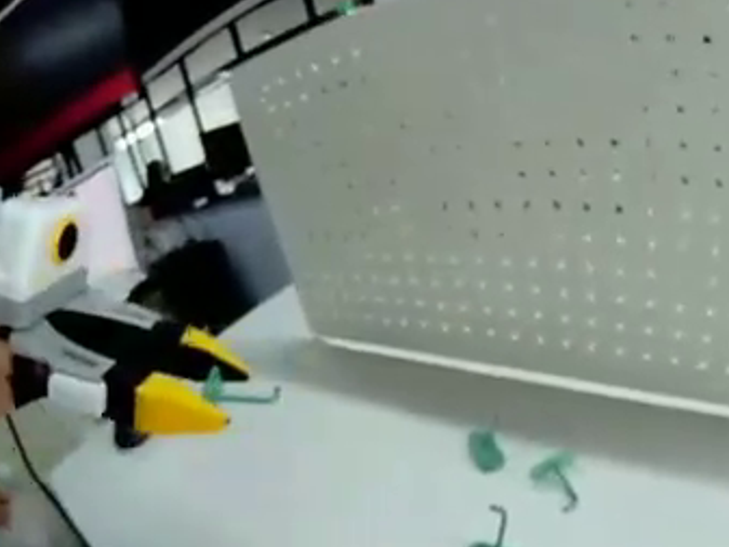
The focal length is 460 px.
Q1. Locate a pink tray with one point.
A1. No pink tray visible

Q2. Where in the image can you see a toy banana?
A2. No toy banana visible

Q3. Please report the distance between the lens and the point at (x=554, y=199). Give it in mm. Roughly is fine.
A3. 336

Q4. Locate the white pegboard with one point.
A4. (x=656, y=195)

